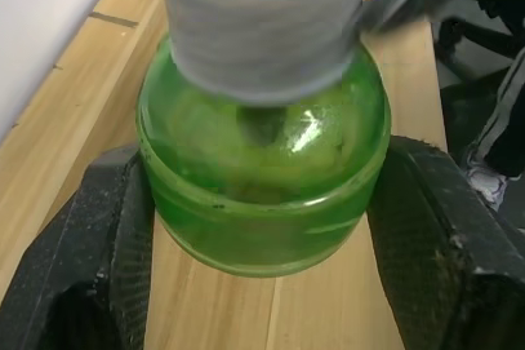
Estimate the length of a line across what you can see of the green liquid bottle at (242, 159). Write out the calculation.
Physical size ≈ 3.8 cm
Edge pixels: (142, 156), (380, 164)
Apparent size = √((380 − 142)² + (164 − 156)²) = 238 px
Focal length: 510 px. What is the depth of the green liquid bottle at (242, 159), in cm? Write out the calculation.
Depth = focal length × physical size / apparent size = 510 × 3.8 / 238 = 8.1 cm
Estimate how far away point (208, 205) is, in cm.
7.9
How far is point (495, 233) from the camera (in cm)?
6.6
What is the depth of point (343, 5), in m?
0.062
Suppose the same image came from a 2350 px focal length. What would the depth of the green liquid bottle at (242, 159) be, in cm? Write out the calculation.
Depth = focal length × physical size / apparent size = 2350 × 3.8 / 238 = 37.5 cm
